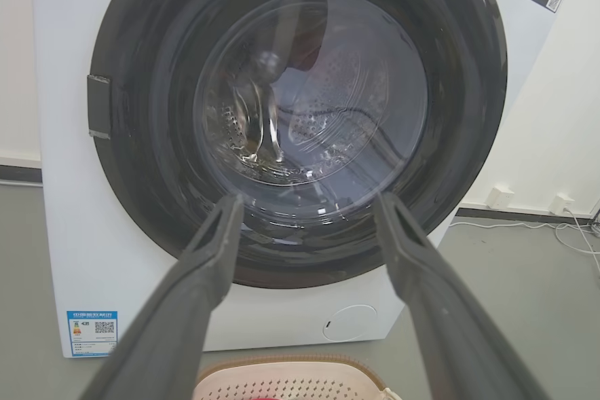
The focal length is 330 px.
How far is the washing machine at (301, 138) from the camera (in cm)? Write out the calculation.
Real size ≈ 54.3 cm
Edge pixels: (41, 138), (493, 138)
Apparent size = 493 − 41 = 452 px
Depth = focal length × real size ÷ apparent size = 330 × 54.3 ÷ 452 = 39.6 cm
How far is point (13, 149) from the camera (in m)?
0.908
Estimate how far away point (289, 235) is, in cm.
45.2
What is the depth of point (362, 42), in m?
0.391
